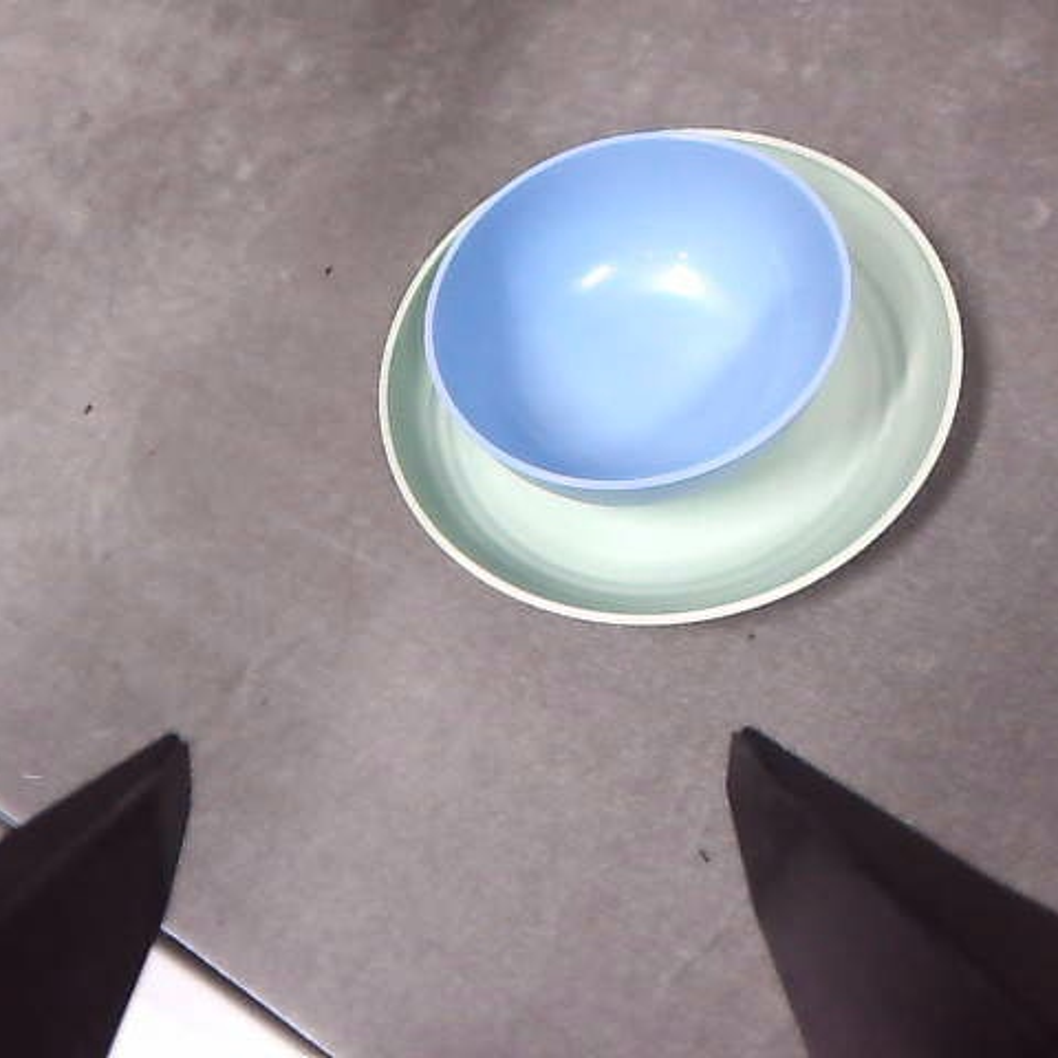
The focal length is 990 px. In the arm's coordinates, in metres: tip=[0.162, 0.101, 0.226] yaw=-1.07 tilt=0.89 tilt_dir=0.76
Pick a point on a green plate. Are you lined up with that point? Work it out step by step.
Green plate: at (761, 527)
Spot straight below the gripper: (662, 930)
Offset right in the picture ≈ 0.046 m
Offset up in the picture ≈ 0.128 m
Picture right, in the arm's axes = (cos(yaw), sin(yaw)) = (cos(-1.07), sin(-1.07)) = (0.480, -0.877)
Picture up, in the arm's axes = (-sin(yaw), cos(yaw)) = (0.877, 0.480)
Move = offset right × picture right + offset up × picture up = 0.046 × (0.480, -0.877) + 0.128 × (0.877, 0.480) = (0.134, 0.021) m
New position = tip + move = (0.162, 0.101) + (0.134, 0.021) = (0.296, 0.122) m
Distance to move = √(0.134² + 0.021²) = 0.136 m
Lined up (within 0.02 m)? 0.136 ≥ 0.02, so no
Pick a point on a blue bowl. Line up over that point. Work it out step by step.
Blue bowl: at (640, 307)
Spot straight below the gripper: (662, 930)
Offset right in the picture ≈ 0.013 m (measured in the arm's xy plane; from this camera angle, the point appears left of the landing spot)
Offset up in the picture ≈ 0.226 m
Picture right, in the arm's axes = (cos(yaw), sin(yaw)) = (cos(-1.07), sin(-1.07)) = (0.480, -0.877)
Picture up, in the arm's axes = (-sin(yaw), cos(yaw)) = (0.877, 0.480)
Move = offset right × picture right + offset up × picture up = 0.013 × (0.480, -0.877) + 0.226 × (0.877, 0.480) = (0.204, 0.097) m
New position = tip + move = (0.162, 0.101) + (0.204, 0.097) = (0.366, 0.198) m
Distance to move = √(0.204² + 0.097²) = 0.226 m
Already lined up (within 0.02 m)? 0.226 ≥ 0.02, so no
